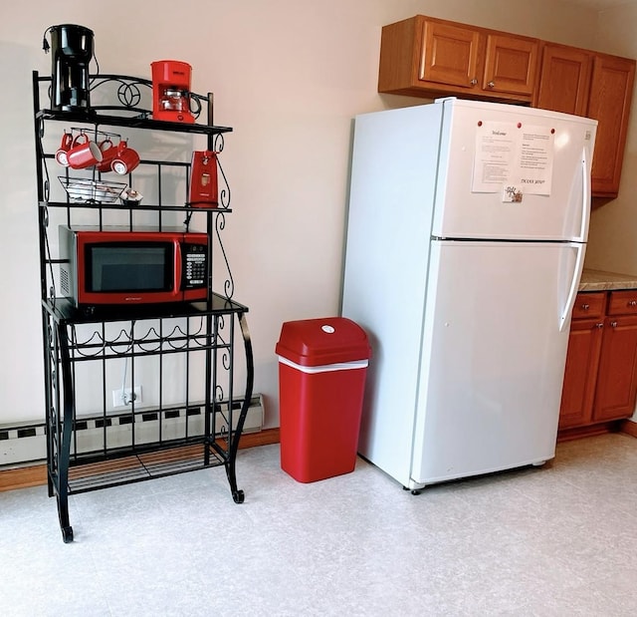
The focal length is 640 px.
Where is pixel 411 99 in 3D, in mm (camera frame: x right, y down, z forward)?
(495, -1111, 3393)

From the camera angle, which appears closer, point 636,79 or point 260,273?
point 260,273

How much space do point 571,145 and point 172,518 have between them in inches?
92.1

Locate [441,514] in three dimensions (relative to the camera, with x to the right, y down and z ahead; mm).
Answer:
(521, 874, 2707)

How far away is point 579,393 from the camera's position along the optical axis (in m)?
3.51

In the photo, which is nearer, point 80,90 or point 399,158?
point 80,90

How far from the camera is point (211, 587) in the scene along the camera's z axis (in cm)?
213

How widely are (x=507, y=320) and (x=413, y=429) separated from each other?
0.65m

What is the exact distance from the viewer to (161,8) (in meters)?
2.66

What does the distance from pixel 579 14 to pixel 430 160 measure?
2.02 metres

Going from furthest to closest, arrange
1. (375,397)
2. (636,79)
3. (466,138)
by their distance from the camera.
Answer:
(636,79), (375,397), (466,138)

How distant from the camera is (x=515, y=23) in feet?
11.9

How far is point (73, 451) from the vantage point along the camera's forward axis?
9.26 feet

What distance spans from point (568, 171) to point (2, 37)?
2.40 metres

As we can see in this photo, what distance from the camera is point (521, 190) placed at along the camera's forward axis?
2.75 meters

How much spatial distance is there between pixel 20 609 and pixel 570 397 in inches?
109

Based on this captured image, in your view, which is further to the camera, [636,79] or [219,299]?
[636,79]

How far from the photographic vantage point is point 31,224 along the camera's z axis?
2.59 metres

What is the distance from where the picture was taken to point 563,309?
9.91 ft

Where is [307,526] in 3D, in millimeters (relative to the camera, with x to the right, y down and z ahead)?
(-46, 869, 2545)

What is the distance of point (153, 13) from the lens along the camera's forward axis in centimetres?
265

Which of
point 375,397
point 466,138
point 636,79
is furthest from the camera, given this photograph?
point 636,79

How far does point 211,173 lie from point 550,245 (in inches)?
60.9
